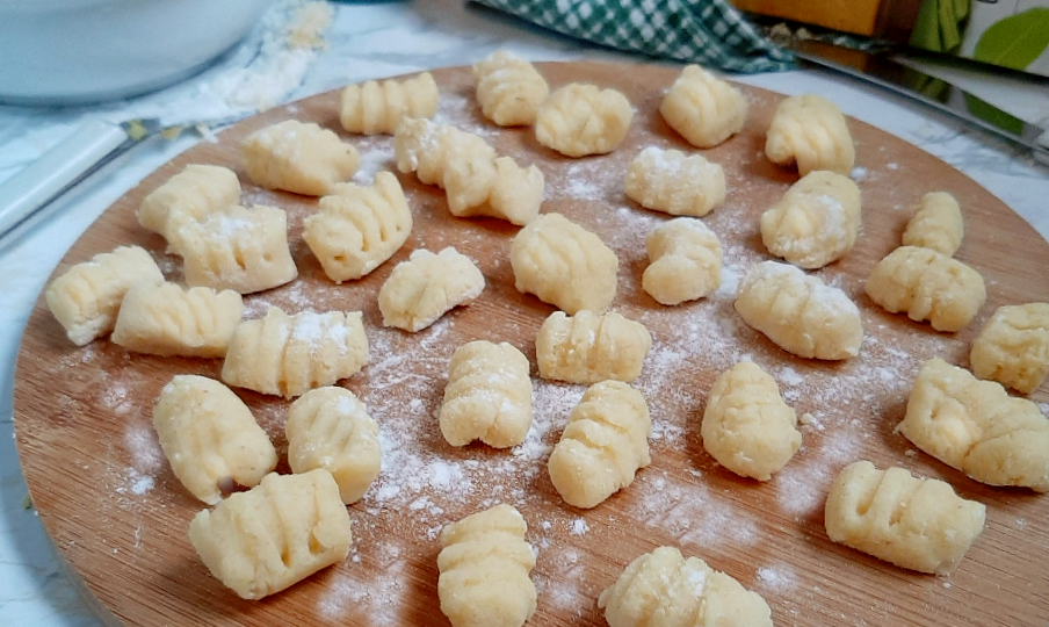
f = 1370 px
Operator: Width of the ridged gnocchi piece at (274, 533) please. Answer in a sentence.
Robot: I'd estimate 2.1 cm.
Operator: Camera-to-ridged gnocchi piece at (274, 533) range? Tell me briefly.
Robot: Somewhere near 26.8 cm.
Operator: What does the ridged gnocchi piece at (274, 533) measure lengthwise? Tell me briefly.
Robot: 3.0 cm or so.
